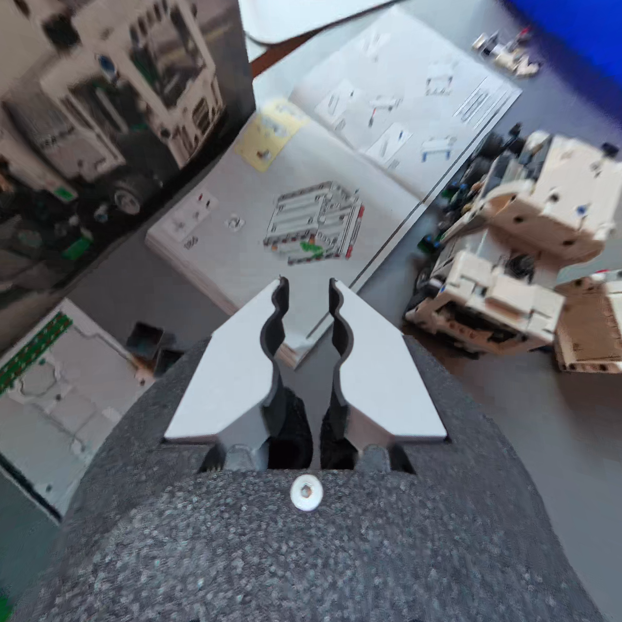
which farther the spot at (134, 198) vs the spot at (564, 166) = spot at (134, 198)
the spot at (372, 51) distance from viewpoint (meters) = 0.282
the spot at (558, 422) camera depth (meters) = 0.221
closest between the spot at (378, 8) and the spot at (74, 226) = spot at (74, 226)
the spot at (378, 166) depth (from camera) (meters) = 0.252
